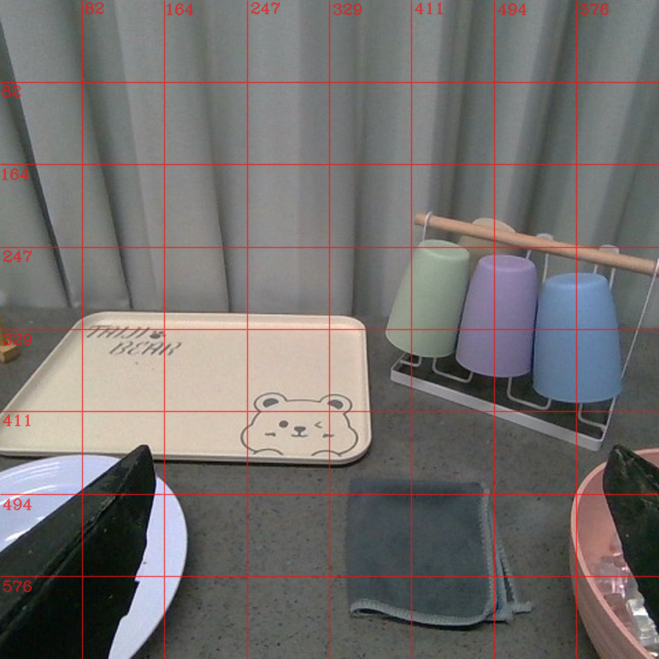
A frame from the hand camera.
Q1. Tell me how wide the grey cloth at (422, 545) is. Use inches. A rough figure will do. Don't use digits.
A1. five inches

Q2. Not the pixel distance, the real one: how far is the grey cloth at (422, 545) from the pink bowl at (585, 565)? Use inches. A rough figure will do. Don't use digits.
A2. five inches

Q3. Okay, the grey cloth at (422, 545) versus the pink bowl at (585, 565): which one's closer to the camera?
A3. the pink bowl

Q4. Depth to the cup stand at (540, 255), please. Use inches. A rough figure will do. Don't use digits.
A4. twenty-three inches

